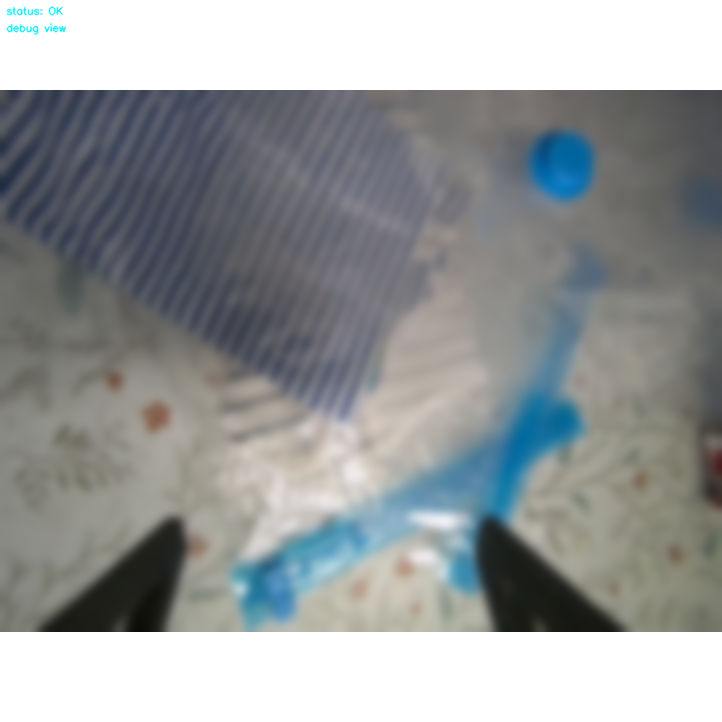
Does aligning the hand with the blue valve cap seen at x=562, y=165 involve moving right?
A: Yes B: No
A

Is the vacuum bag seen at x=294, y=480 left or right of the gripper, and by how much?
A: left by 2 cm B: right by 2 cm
A

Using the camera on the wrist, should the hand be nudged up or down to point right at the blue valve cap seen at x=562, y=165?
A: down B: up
B

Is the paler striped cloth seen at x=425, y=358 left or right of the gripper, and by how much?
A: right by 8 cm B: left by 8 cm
A

